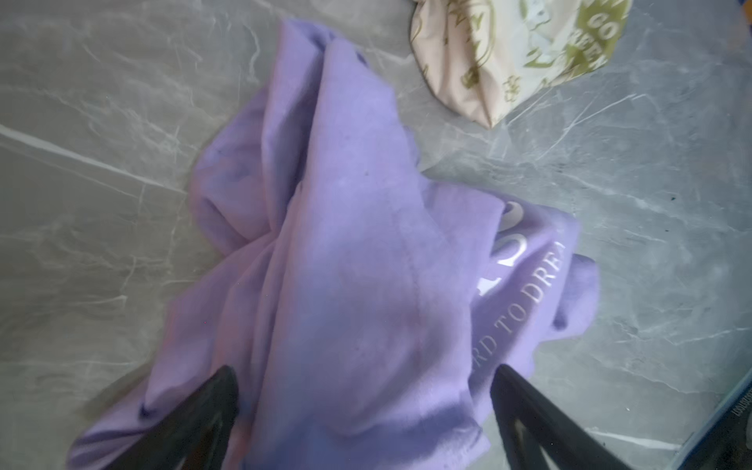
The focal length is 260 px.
Q1. Would the fabric seen at x=494, y=49 have to move rightward in the picture to reach its centre?
A1. no

Q2. If you swept your gaze across the photo from one side edge to the other, which edge, right or left, should you start from to reach the fabric seen at x=494, y=49 as early as possible?
A2. right

